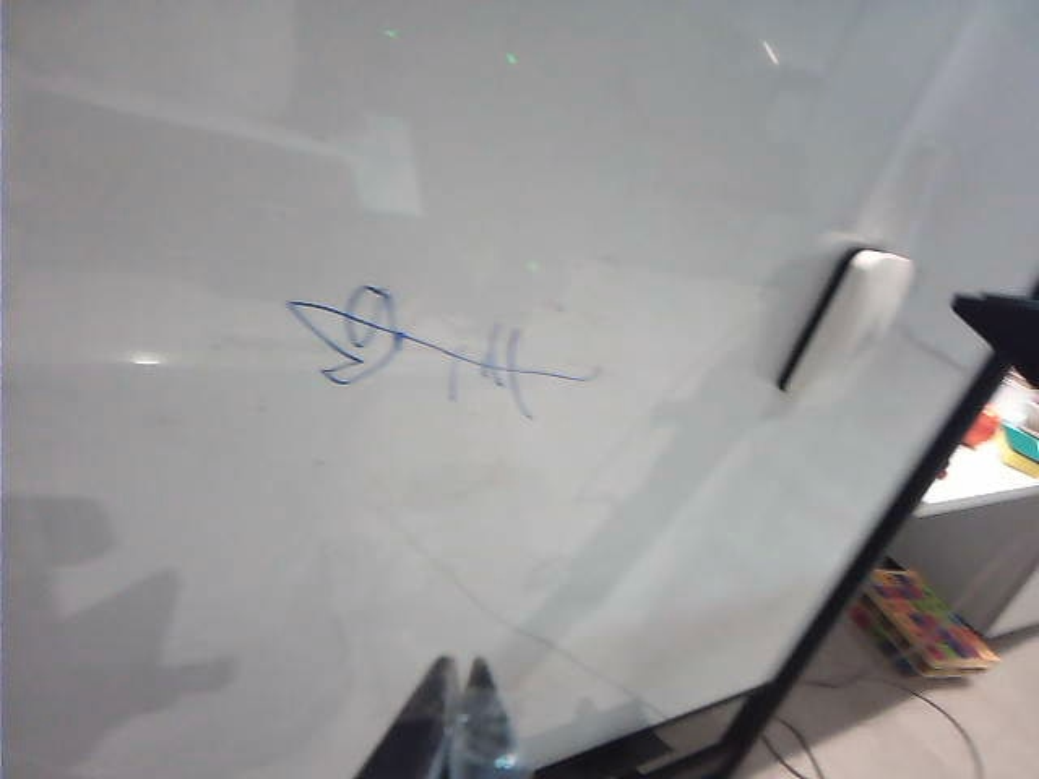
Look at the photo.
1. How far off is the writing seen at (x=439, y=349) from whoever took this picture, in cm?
About 39 centimetres.
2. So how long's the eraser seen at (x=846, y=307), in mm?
I'd guess 115 millimetres.
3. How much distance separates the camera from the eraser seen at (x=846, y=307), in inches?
21 inches or so.
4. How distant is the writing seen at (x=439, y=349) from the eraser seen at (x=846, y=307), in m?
Approximately 0.32 metres.
